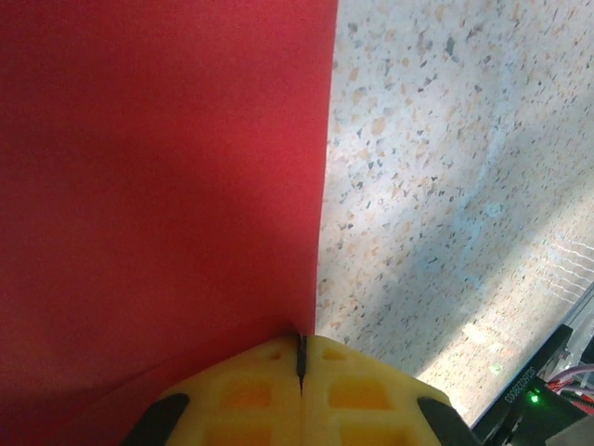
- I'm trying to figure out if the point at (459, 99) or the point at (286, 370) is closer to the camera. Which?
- the point at (286, 370)
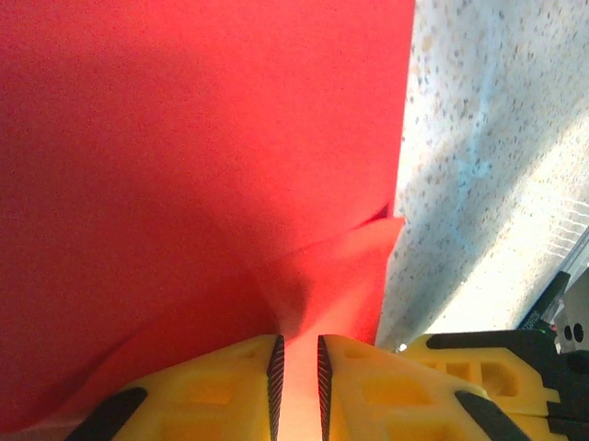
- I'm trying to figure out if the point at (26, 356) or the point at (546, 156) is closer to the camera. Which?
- the point at (26, 356)
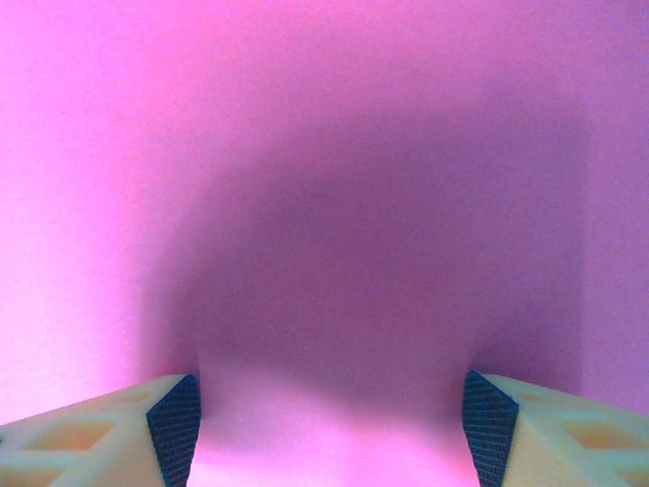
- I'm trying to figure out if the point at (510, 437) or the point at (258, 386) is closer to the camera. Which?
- the point at (510, 437)
